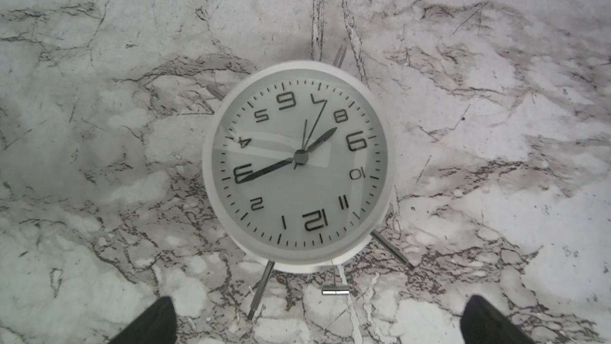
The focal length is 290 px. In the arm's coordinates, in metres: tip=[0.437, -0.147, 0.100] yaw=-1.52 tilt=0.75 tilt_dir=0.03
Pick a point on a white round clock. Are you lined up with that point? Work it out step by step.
White round clock: at (299, 144)
Spot straight below the gripper: (309, 279)
Offset right in the image ≈ -0.006 m
Offset up in the image ≈ 0.069 m
Image right, in the arm's axes = (cos(yaw), sin(yaw)) = (cos(-1.52), sin(-1.52)) = (0.051, -0.999)
Image up, in the arm's axes = (-sin(yaw), cos(yaw)) = (0.999, 0.051)
Move = offset right × image right + offset up × image up = -0.006 × (0.051, -0.999) + 0.069 × (0.999, 0.051) = (0.069, 0.010) m
Target = tip + move = (0.437, -0.147) + (0.069, 0.010) = (0.506, -0.137) m
Length of the move = √(0.069² + 0.010²) = 0.070 m
Lined up (within 0.02 m)? 0.070 ≥ 0.02, so no
